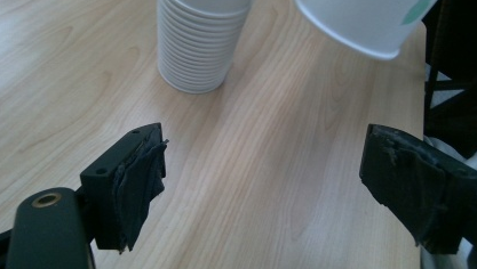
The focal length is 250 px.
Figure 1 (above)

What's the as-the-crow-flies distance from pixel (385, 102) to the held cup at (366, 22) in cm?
25.0 centimetres
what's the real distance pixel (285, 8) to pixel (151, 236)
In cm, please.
34.1 centimetres
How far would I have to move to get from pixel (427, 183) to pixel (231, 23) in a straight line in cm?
16.5 centimetres
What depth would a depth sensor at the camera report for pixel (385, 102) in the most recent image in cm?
32.8 centimetres
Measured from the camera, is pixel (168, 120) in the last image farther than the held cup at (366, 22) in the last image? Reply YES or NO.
YES
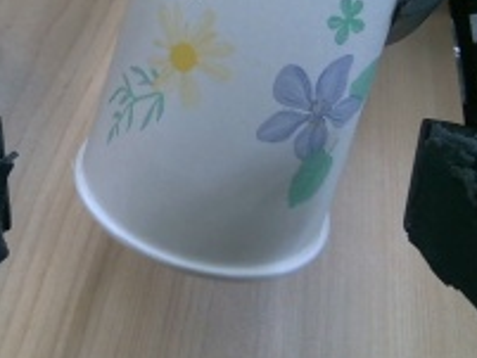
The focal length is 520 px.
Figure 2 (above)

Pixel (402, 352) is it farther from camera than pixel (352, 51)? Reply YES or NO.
YES
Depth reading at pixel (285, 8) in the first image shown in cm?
36.0 centimetres
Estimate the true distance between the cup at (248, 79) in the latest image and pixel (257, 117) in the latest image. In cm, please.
0.8 centimetres
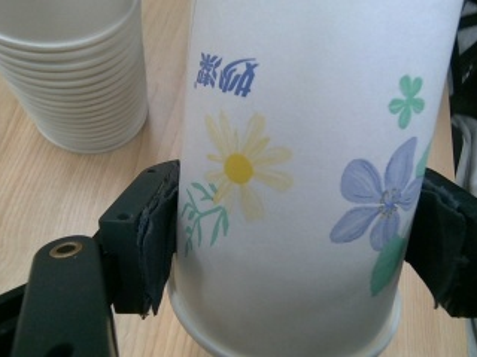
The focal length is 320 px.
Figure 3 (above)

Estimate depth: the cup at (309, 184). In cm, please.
5.4 centimetres
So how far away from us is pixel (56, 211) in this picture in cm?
19.5 centimetres
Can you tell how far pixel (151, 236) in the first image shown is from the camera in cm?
18.5 centimetres
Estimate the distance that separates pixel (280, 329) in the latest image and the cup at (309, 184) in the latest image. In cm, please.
3.1 centimetres
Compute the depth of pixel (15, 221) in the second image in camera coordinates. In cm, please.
18.8 centimetres
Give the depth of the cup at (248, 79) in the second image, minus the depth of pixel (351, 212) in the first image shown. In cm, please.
-14.2 centimetres
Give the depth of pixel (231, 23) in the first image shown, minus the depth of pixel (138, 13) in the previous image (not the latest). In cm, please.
8.2 centimetres
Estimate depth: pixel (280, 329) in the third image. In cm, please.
6.4 centimetres
